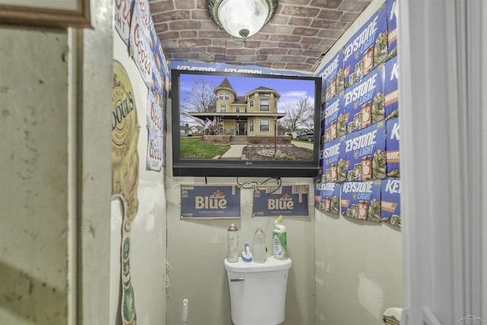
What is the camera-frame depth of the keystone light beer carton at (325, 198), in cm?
166.0
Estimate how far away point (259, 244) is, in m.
1.737
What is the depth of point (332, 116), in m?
1.607
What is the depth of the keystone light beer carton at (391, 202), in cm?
103.9
